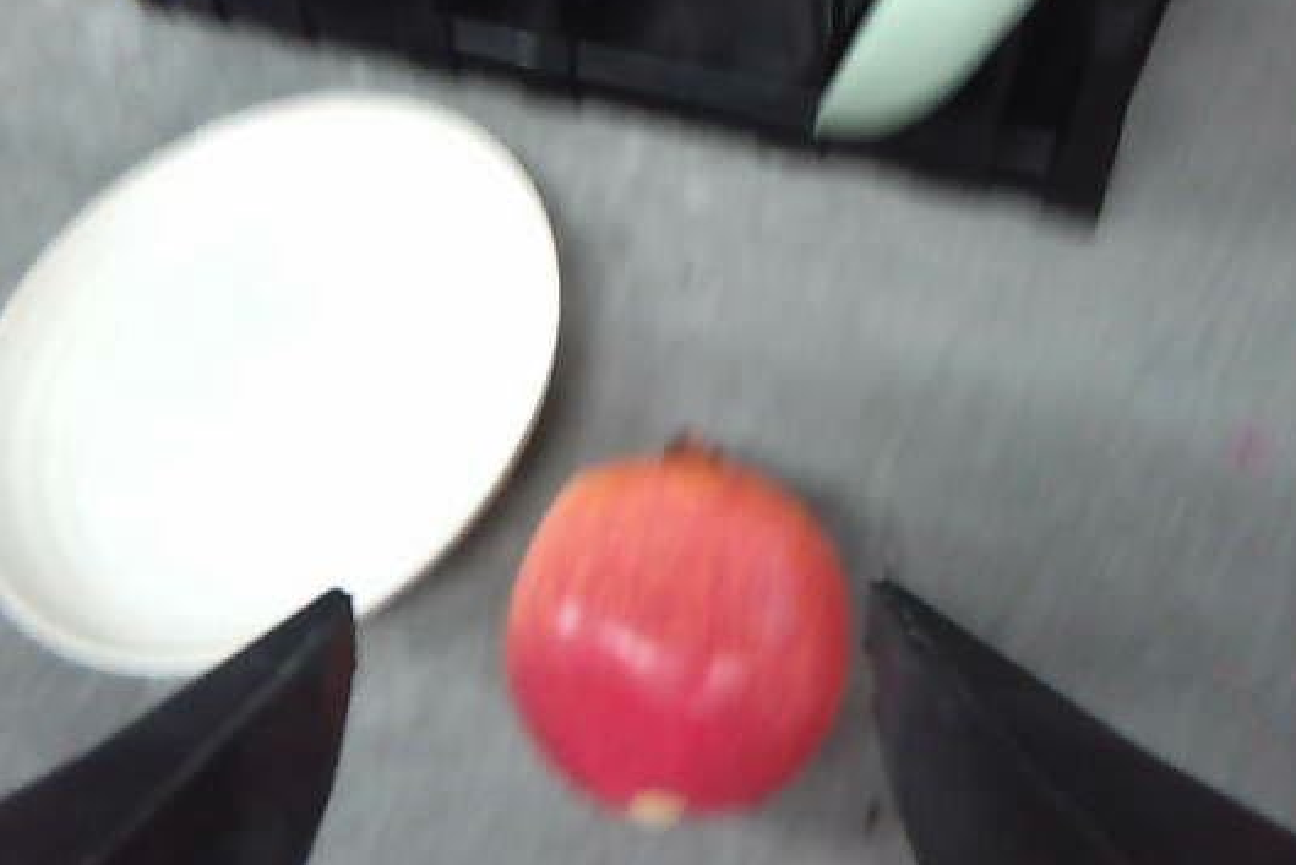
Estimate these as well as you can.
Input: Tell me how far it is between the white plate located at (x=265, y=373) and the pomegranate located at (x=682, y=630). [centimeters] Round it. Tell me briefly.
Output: The distance is about 21 centimetres.
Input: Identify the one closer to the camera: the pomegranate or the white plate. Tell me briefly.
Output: Pretty sure it's the pomegranate.
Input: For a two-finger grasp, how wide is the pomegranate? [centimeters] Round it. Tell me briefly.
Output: 7 centimetres, roughly.
